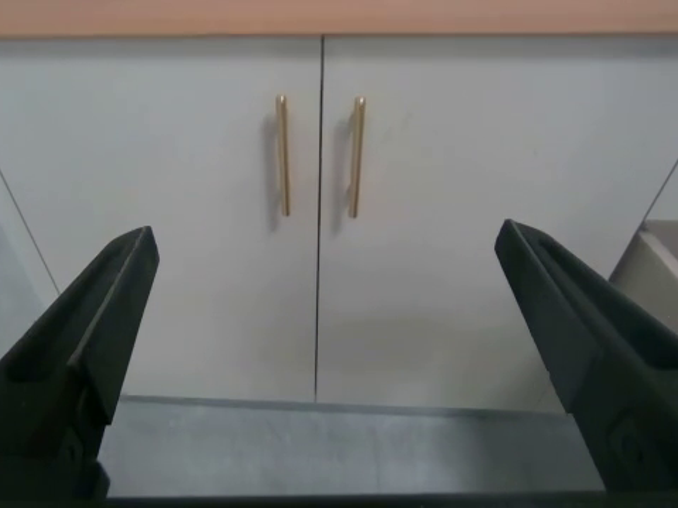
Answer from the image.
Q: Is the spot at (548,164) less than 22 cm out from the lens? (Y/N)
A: N
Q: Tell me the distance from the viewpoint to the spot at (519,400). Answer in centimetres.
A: around 85.2 cm
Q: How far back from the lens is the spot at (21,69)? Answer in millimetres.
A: around 448 mm
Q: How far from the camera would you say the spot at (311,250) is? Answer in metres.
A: around 0.616 m
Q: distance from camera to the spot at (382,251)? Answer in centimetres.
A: around 62.1 cm
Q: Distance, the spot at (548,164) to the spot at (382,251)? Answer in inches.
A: around 8.8 in
